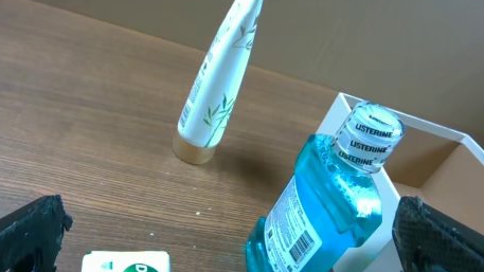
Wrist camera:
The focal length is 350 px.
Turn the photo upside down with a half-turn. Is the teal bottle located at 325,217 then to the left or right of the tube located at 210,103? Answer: left
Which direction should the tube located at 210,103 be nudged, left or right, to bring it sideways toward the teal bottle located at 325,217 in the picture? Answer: right
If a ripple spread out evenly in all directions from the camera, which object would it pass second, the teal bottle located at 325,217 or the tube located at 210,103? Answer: the tube
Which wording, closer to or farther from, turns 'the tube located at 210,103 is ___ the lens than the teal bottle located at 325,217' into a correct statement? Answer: farther from
